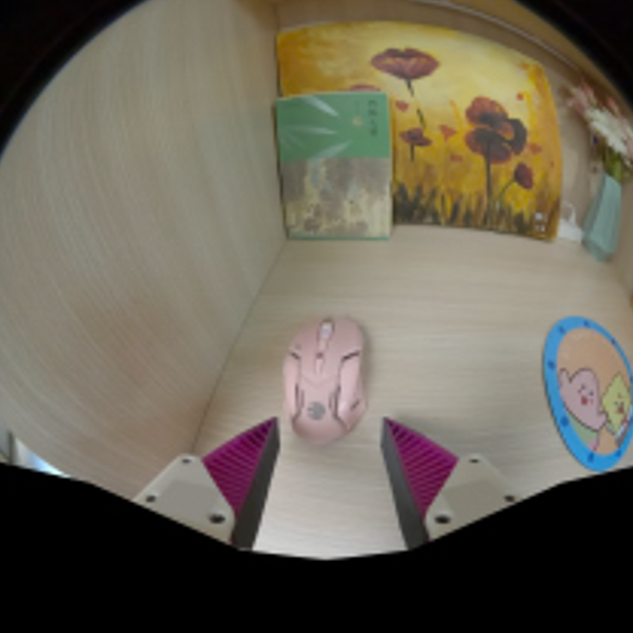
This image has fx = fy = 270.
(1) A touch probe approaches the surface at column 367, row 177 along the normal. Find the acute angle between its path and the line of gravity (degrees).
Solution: 77°
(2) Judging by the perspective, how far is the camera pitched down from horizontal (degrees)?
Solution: 45°
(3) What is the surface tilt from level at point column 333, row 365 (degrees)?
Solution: 7°
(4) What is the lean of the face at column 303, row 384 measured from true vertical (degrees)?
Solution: 73°
